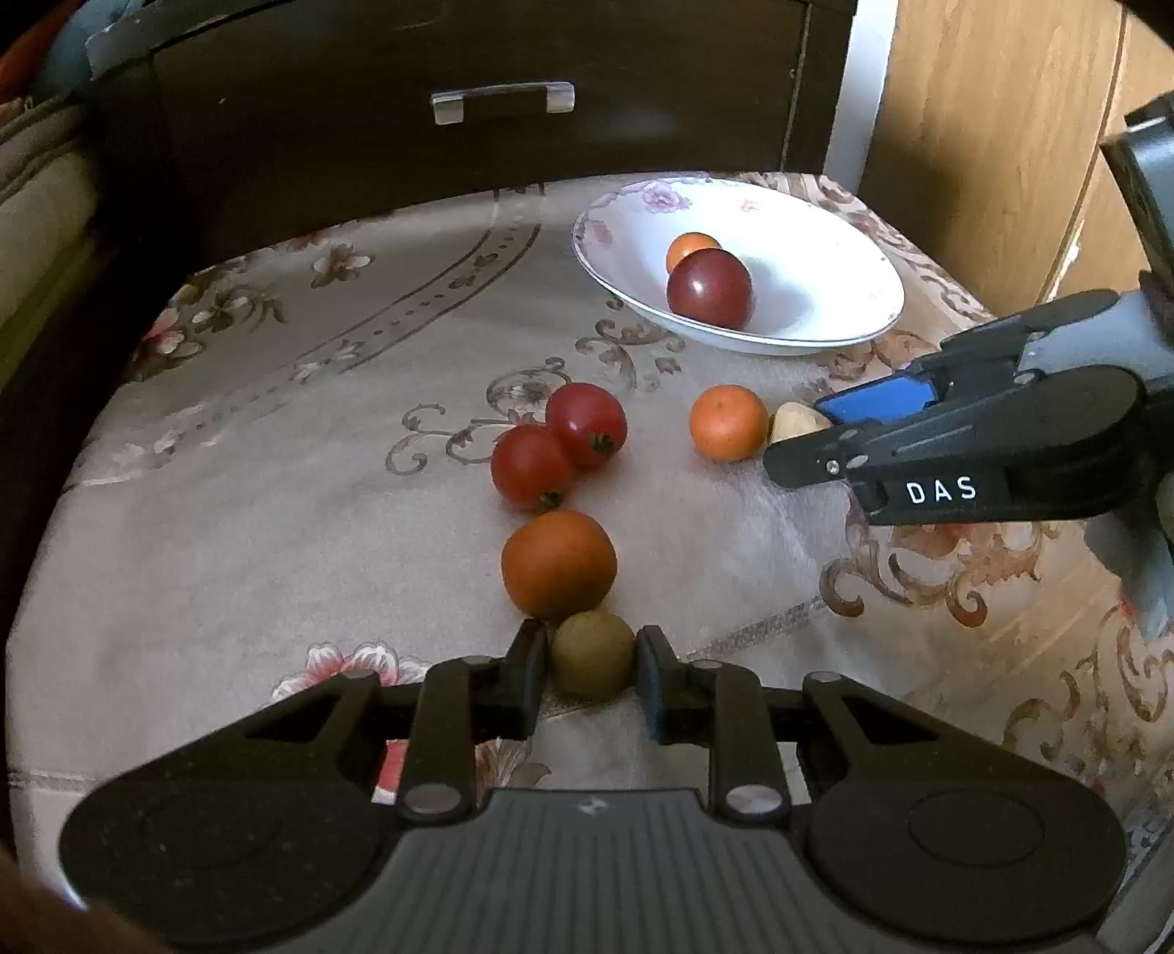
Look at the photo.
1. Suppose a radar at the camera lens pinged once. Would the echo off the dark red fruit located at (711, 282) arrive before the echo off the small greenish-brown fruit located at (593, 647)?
no
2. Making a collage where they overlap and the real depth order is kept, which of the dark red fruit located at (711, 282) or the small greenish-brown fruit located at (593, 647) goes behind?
the dark red fruit
